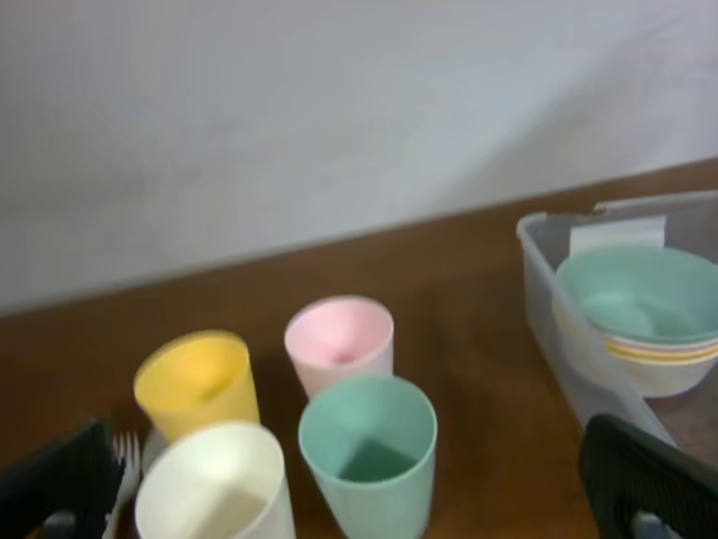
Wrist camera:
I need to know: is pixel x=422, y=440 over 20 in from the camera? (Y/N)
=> N
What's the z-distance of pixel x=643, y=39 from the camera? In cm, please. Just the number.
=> 58.8
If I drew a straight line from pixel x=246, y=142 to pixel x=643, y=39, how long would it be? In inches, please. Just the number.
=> 19.6
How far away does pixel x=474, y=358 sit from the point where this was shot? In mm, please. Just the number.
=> 419
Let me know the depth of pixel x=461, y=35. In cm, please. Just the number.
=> 55.0
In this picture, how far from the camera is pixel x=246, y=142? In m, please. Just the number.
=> 0.570
